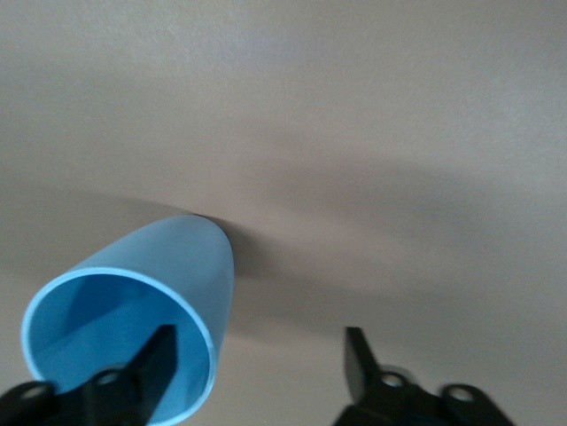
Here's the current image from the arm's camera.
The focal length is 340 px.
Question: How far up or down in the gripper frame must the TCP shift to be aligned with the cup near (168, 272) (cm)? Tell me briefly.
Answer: Just 3.9cm up.

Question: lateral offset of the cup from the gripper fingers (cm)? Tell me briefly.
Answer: 3.6cm left or so.

